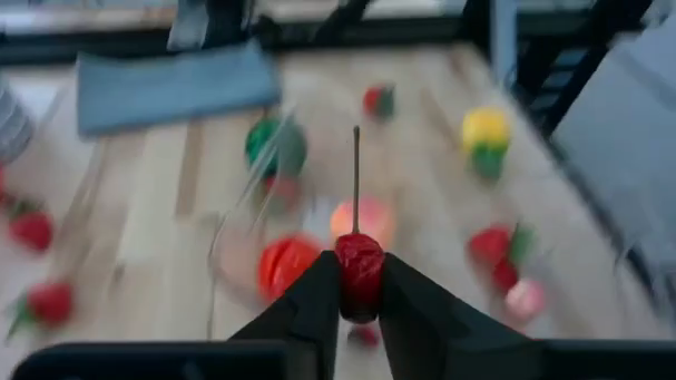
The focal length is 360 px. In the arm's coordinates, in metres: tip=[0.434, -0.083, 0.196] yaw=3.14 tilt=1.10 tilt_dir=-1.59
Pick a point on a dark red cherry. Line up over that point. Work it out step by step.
Dark red cherry: at (359, 265)
Spot straight below the gripper: (357, 267)
Error right in the image ≈ -0.001 m
Error up in the image ≈ -0.007 m
Image right, in the arm's axes = (cos(yaw), sin(yaw)) = (cos(3.14), sin(3.14)) = (-1.000, 0.002)
Image up, in the arm's axes = (-sin(yaw), cos(yaw)) = (-0.002, -1.000)
Move = error right · image right + error up · image up = -0.001 · (-1.000, 0.002) + (-0.007) · (-0.002, -1.000) = (0.001, 0.007) m
Target = tip + move = (0.434, -0.083) + (0.001, 0.007) = (0.435, -0.076) m
Length of the move = √(0.001² + 0.007²) = 0.007 m
Lined up before the move (within 0.02 m)? 0.007 < 0.02, so yes
